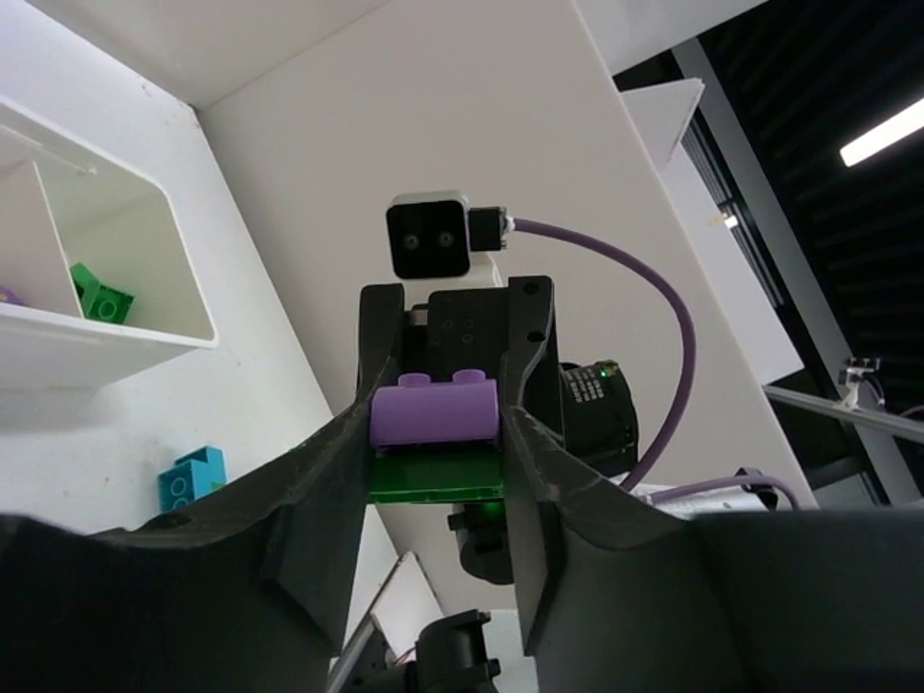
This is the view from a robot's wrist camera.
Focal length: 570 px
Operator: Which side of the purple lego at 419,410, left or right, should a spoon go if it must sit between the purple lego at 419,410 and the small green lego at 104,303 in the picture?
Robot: left
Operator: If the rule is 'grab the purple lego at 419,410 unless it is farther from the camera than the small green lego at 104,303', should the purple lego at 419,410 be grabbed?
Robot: yes
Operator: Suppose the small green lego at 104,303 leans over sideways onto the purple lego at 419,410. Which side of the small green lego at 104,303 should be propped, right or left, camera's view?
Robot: right
